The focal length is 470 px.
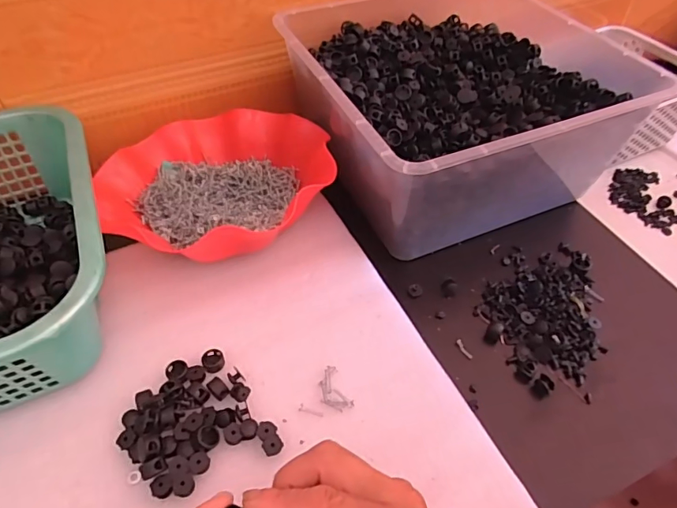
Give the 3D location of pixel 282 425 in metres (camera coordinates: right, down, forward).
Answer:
(-0.041, 0.126, 0.349)

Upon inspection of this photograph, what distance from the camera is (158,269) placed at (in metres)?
0.426

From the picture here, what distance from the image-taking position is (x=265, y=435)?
0.337 metres

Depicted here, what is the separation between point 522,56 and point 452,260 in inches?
10.90

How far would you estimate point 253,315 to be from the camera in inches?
16.11

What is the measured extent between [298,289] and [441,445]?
174 mm

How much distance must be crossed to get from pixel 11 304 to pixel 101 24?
0.902ft

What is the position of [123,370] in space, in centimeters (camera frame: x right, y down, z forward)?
(-16.7, 9.0, 36.9)

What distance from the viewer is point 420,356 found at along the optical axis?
379 millimetres

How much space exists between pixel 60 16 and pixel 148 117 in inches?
5.02

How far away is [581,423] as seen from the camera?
35.5cm

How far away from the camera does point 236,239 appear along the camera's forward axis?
377mm

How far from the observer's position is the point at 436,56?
20.78 inches

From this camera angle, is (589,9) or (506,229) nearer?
(506,229)

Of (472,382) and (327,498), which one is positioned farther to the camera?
(472,382)

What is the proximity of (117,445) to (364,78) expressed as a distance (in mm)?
401

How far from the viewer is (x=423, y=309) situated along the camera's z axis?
0.425 metres

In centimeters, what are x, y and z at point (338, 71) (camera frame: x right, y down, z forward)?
(0.0, -19.6, 49.7)

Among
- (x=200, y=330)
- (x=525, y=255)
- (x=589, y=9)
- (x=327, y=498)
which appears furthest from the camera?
(x=589, y=9)

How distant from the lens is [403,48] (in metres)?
0.523

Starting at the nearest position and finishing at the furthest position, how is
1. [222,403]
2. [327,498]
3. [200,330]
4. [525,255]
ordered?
[327,498], [222,403], [200,330], [525,255]

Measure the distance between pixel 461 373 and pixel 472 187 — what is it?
0.157 meters

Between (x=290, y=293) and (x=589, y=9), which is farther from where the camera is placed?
(x=589, y=9)
